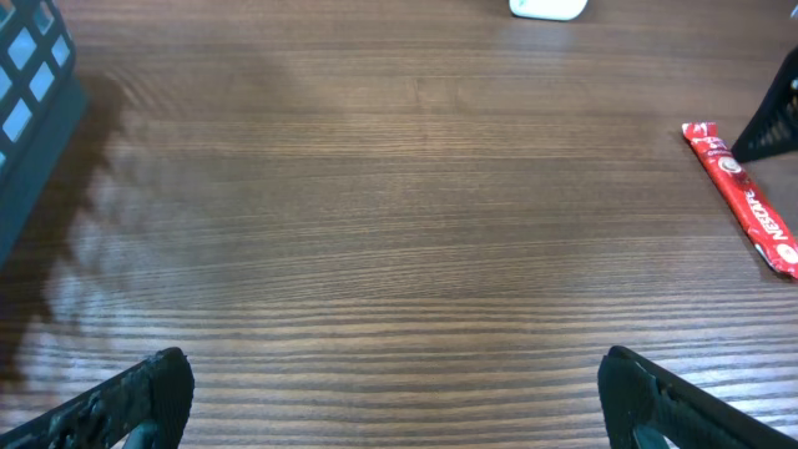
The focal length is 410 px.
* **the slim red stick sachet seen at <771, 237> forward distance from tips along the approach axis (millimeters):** 193
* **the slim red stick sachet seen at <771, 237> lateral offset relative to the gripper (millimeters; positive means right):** +276
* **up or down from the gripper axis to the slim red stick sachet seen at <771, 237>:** down
